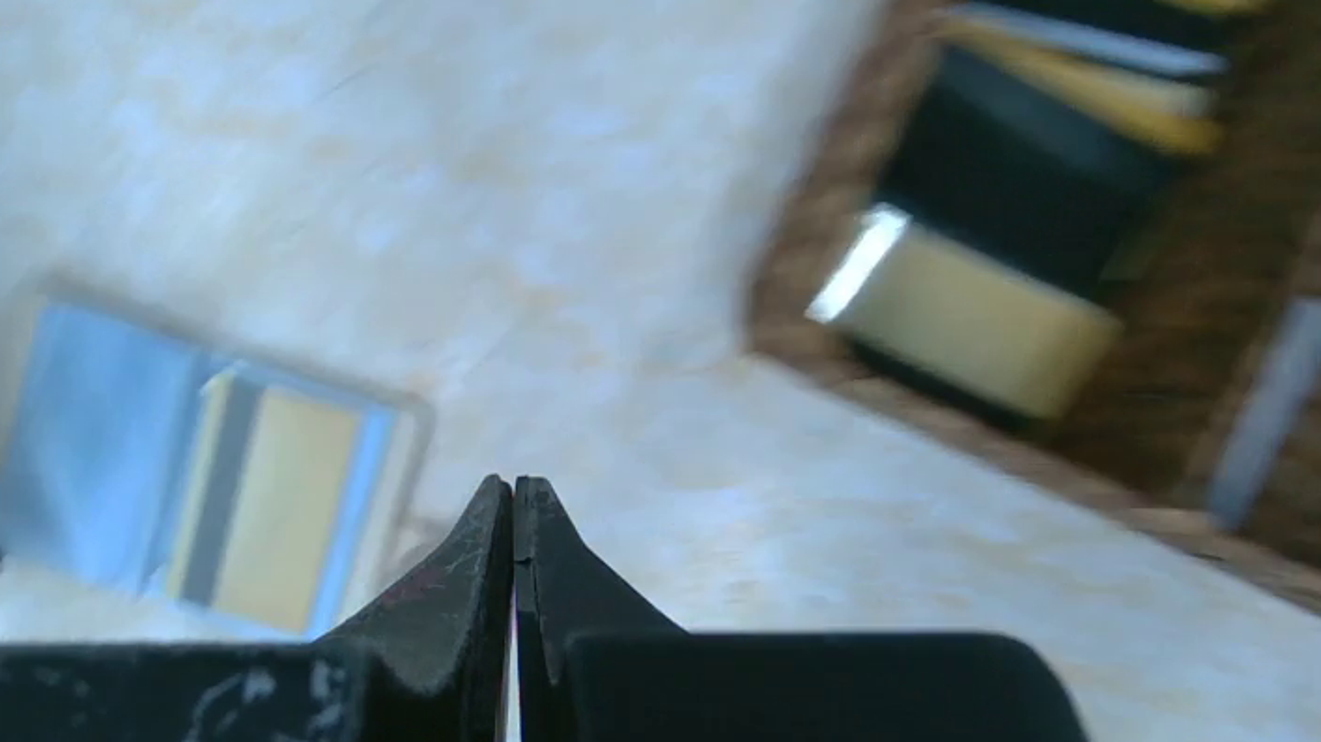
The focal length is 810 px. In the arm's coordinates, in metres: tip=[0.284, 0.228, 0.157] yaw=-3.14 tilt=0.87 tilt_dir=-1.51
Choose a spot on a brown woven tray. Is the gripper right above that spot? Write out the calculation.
Brown woven tray: at (1153, 410)
Where the gripper would land: (551, 437)
Gap right in the picture: about 0.167 m
Gap up in the picture: about 0.013 m
Picture right, in the arm's axes = (cos(yaw), sin(yaw)) = (cos(-3.14), sin(-3.14)) = (-1.000, -0.002)
Picture up, in the arm's axes = (-sin(yaw), cos(yaw)) = (0.002, -1.000)
Move = gap right * picture right + gap up * picture up = 0.167 * (-1.000, -0.002) + 0.013 * (0.002, -1.000) = (-0.167, -0.013) m
Goal = tip + move = (0.284, 0.228) + (-0.167, -0.013) = (0.117, 0.215) m
Length of the move = sqrt((-0.167)^2 + (-0.013)^2) = 0.168 m
Lined up (within 0.02 m)? 0.168 >= 0.02, so no
